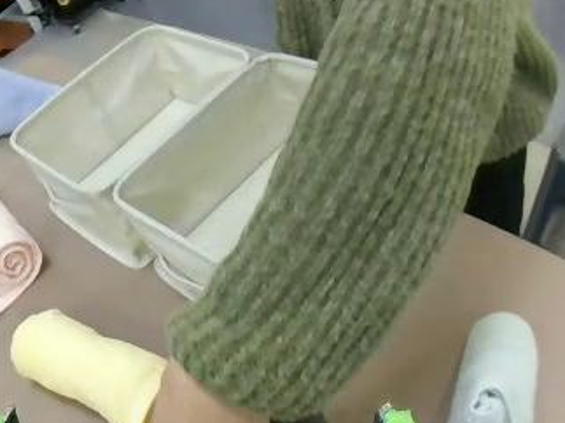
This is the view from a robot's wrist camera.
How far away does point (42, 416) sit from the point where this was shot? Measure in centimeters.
65.1cm.
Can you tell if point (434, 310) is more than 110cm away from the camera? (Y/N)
N.
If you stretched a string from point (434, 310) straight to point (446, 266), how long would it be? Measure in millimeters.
60mm.
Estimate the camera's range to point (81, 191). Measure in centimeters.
68.1cm.
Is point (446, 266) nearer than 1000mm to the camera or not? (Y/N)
Y.
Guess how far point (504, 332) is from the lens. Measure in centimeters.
56.1cm.
